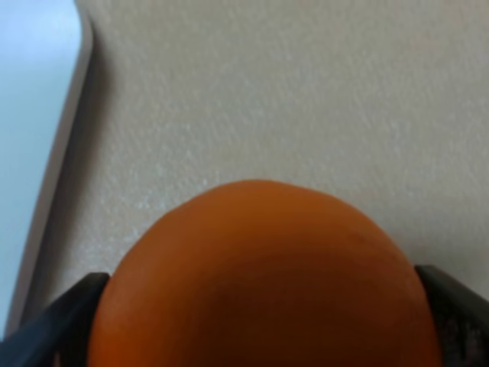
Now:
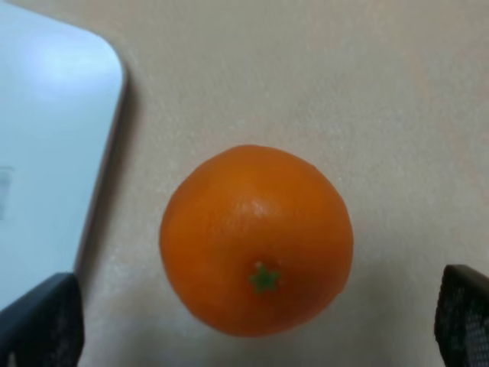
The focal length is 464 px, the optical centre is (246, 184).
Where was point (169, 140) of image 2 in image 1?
[155, 134]
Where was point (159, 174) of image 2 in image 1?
[140, 182]
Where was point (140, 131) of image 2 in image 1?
[115, 120]
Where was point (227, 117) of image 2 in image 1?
[237, 104]
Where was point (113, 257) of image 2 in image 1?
hidden
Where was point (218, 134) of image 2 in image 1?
[225, 127]
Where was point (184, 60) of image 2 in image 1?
[178, 20]
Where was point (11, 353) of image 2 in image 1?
on the gripper
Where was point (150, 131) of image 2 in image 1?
[129, 121]
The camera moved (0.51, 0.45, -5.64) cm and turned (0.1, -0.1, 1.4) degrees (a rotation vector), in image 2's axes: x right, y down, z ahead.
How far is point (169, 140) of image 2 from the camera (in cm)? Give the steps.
In image 1: (155, 134)
Lens distortion: small
With the camera's turn undone = (155, 134) rotated by (-0.1, 0.1, -1.4) degrees = (155, 137)
Disparity in x = 155 - 169 = -14 px
Pixels from centre = 155 - 246 = -91 px
Depth = (focal length × move right - pixels from centre × move ahead) / disparity = (464 × 0.51 - (-91) × (-5.64)) / (-14) = (236.64 - 513.24) / (-14) = -276.6 / (-14) = 19.8 cm
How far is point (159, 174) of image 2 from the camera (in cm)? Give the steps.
In image 1: (140, 182)
Lens distortion: small
With the camera's turn undone = (140, 182) rotated by (-0.1, 0.1, -1.4) degrees = (141, 185)
Disparity in x = 141 - 159 = -18 px
Pixels from centre = 141 - 246 = -105 px
Depth = (focal length × move right - pixels from centre × move ahead) / disparity = (464 × 0.51 - (-105) × (-5.64)) / (-18) = (236.64 - 592.2) / (-18) = -355.56 / (-18) = 19.8 cm
